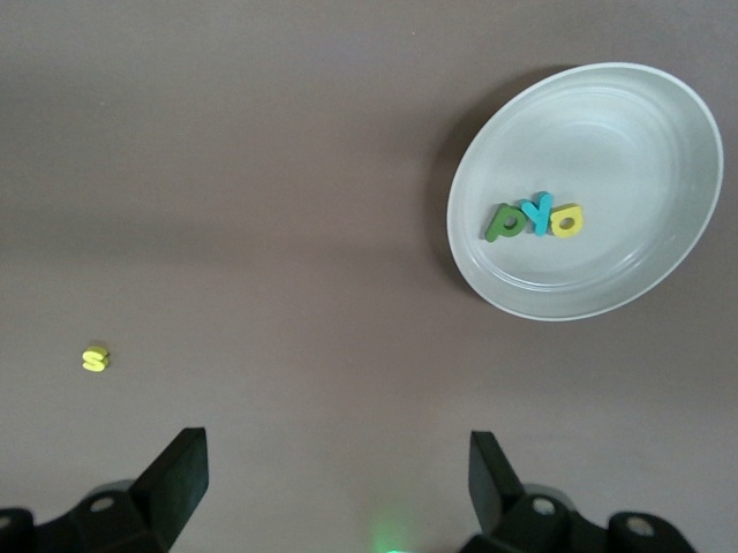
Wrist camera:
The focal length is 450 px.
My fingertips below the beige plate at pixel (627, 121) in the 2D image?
yes
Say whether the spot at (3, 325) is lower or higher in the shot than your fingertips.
higher
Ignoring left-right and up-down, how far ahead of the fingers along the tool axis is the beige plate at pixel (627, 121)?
16.7 cm
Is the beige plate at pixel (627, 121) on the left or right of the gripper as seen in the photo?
right
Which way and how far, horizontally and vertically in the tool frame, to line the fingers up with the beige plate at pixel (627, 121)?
right by 19.4 cm / up by 15.3 cm
